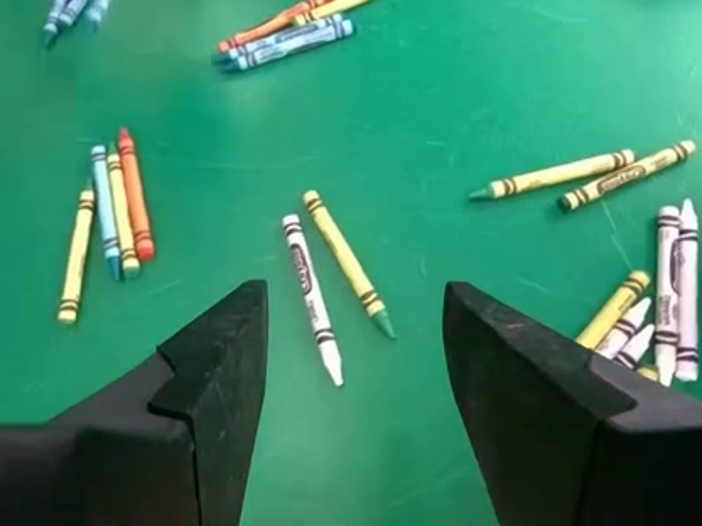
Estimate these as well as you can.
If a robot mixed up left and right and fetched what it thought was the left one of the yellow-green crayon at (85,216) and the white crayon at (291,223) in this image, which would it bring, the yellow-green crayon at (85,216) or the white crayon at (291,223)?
The white crayon
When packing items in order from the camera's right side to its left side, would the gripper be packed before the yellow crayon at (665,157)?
No
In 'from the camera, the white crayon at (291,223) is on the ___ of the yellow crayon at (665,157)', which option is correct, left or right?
Left
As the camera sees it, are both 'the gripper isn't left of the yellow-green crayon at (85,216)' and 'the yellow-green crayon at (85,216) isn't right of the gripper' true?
Yes
